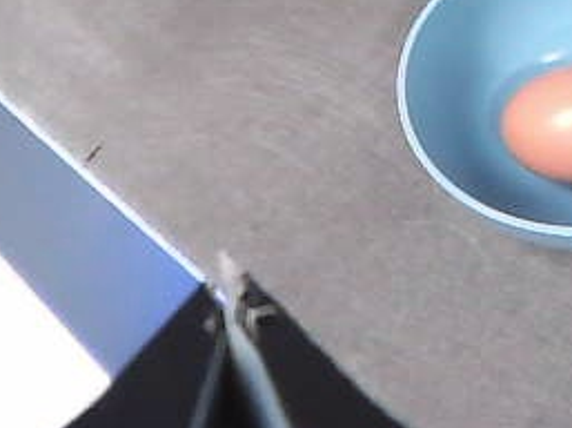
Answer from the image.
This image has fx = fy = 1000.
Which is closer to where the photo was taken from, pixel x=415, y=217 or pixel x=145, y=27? pixel x=415, y=217
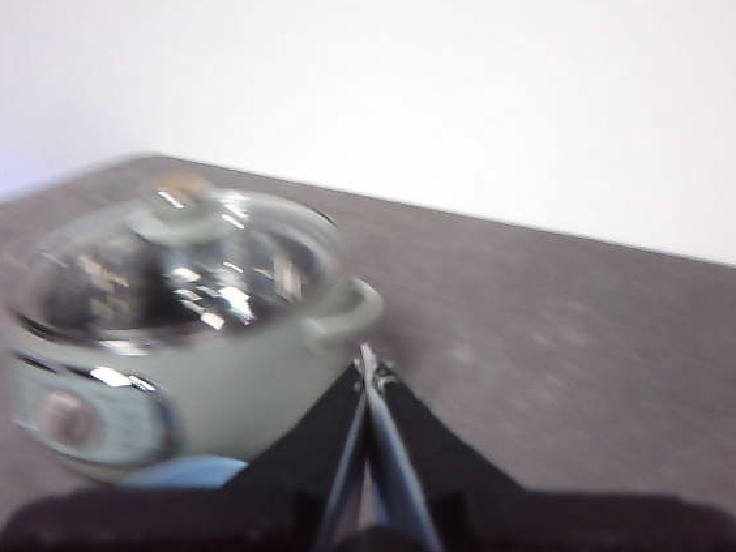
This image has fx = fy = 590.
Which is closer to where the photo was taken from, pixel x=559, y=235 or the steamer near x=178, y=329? the steamer near x=178, y=329
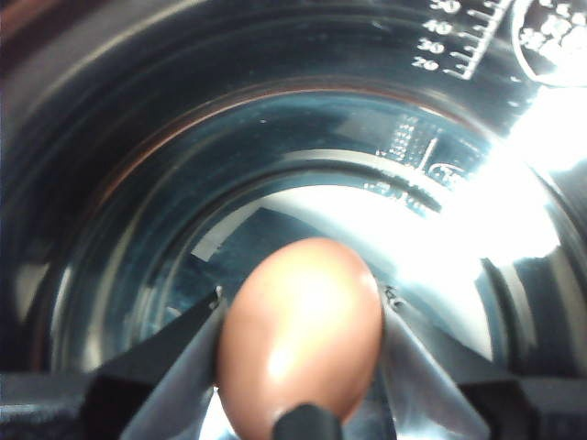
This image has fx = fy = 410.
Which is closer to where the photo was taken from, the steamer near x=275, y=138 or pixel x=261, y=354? pixel x=261, y=354
